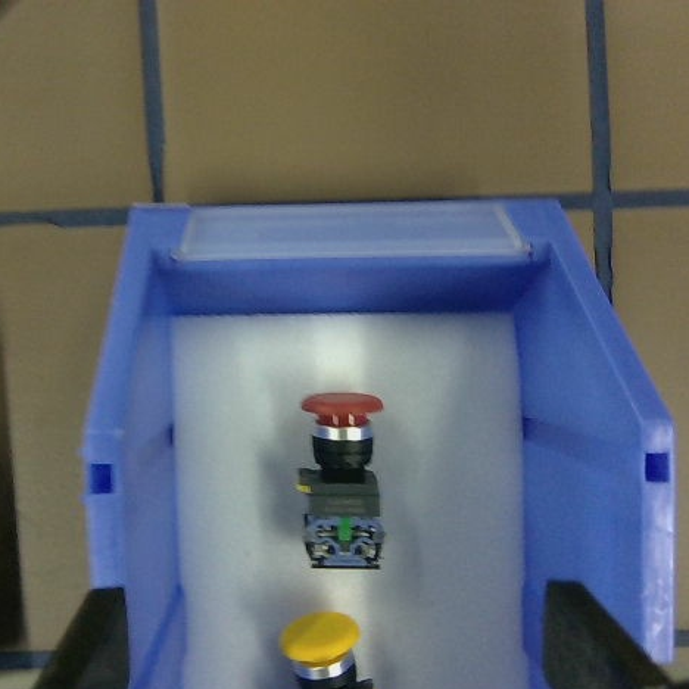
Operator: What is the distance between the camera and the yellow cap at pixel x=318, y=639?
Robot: Estimated at 0.318 m.
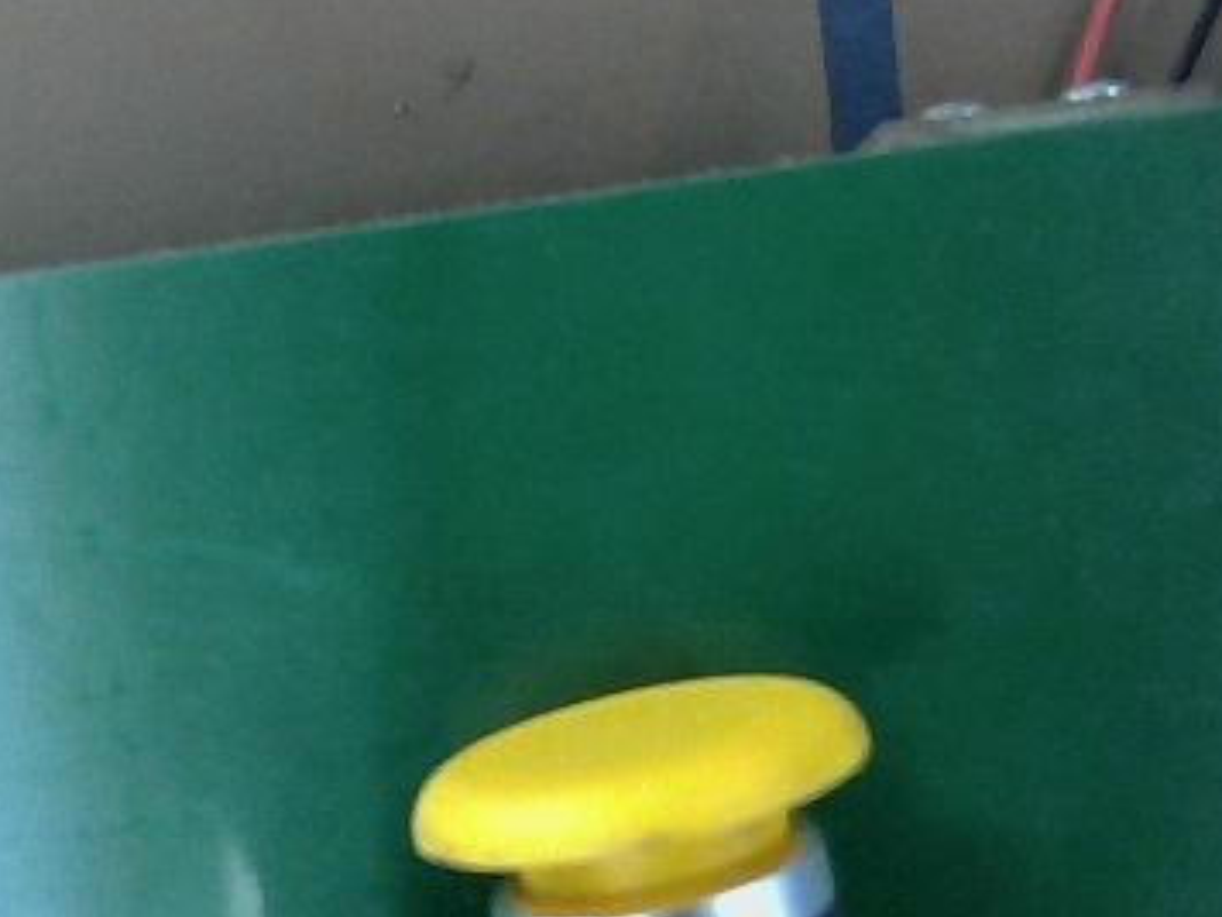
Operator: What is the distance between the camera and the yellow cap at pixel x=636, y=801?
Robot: Estimated at 0.133 m.
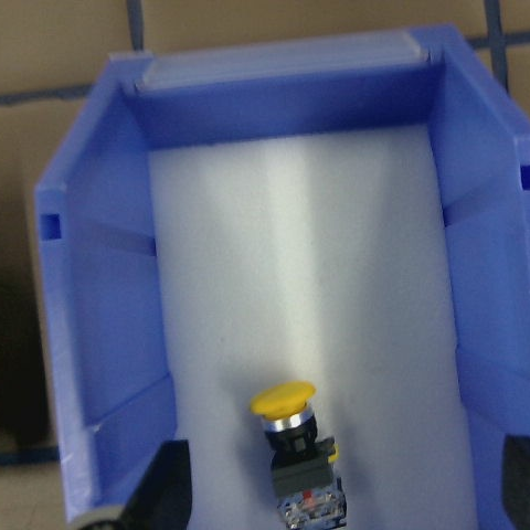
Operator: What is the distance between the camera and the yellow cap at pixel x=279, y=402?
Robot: Estimated at 0.277 m.
